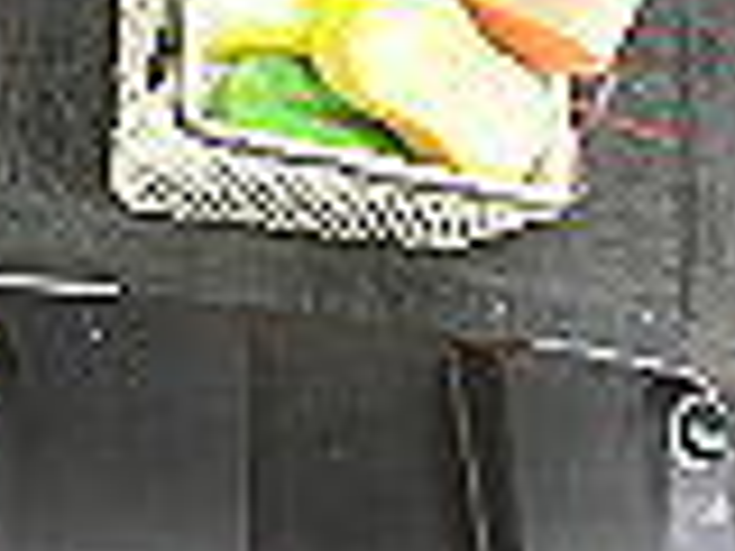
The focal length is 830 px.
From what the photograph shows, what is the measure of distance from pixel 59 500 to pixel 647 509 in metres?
0.420

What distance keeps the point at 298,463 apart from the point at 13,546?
18.2cm

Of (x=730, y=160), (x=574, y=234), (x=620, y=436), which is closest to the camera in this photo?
(x=620, y=436)

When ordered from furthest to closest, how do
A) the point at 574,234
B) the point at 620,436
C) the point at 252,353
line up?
the point at 574,234, the point at 620,436, the point at 252,353

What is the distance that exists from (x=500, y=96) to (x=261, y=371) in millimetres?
364

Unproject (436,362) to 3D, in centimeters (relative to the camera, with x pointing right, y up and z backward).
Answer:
(4.9, -6.4, -59.6)

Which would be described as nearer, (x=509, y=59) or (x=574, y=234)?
(x=509, y=59)

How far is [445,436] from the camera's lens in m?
0.576

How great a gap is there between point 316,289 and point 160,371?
1.246ft

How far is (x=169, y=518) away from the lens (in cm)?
42.3

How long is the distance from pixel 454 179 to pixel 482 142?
59mm

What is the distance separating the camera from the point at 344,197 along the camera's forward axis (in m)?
0.711

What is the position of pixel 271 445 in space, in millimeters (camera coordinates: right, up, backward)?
(-60, -106, -503)

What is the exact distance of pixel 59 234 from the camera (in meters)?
0.693

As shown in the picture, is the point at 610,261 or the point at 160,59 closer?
the point at 160,59

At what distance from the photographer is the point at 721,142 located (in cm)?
119.4

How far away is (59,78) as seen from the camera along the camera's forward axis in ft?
2.352

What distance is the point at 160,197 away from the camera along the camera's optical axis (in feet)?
2.282

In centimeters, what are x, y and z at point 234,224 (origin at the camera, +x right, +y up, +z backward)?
(-12.7, 4.7, -78.2)

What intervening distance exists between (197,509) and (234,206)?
1.152ft

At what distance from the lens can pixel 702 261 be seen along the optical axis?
1128 mm

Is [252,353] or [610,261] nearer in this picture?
[252,353]

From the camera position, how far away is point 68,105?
2.355ft
